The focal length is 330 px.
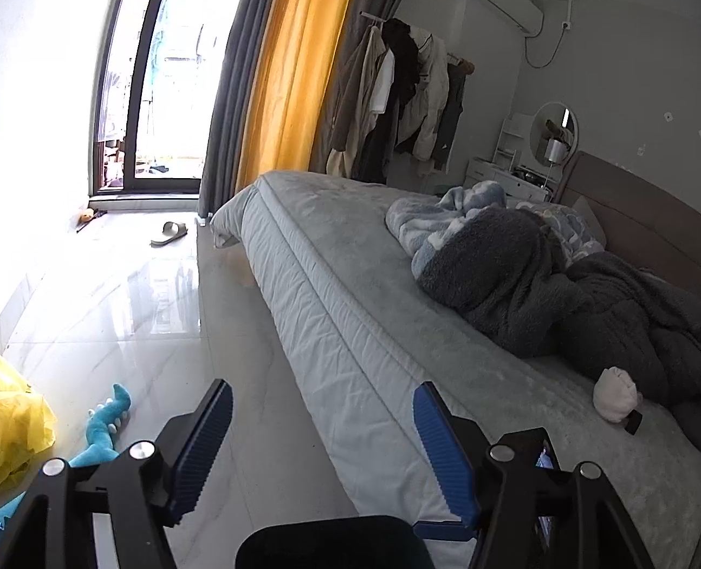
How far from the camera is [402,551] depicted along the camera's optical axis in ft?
1.00

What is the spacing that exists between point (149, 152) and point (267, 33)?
102.9 centimetres

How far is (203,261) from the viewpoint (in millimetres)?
1306

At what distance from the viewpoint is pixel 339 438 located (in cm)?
45.1

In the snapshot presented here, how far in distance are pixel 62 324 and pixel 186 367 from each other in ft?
1.55

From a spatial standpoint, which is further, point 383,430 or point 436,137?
point 436,137

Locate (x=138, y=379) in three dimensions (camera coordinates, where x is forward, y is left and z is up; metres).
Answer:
(0.698, 0.536, -0.240)

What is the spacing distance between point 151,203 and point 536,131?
2.81 metres

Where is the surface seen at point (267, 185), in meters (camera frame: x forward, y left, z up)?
(0.987, 0.253, 0.312)

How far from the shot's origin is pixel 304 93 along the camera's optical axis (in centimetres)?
161.3

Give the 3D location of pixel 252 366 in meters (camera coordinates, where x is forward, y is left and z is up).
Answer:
(0.873, 0.270, -0.225)

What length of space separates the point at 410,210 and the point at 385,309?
0.913 ft

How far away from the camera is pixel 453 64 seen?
5.962 ft

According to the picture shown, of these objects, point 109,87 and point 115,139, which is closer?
point 109,87

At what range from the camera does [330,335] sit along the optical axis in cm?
50.9

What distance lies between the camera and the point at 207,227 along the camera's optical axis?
1.61 m

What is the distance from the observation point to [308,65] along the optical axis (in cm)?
152.7

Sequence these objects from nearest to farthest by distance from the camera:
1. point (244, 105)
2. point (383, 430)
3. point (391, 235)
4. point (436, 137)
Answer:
point (383, 430), point (391, 235), point (244, 105), point (436, 137)

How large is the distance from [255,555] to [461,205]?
80.1 centimetres

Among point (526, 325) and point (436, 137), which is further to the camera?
point (436, 137)

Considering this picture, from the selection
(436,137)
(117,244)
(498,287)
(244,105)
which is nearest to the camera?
(498,287)

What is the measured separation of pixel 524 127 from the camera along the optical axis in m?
2.23

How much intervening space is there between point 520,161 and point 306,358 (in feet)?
8.27
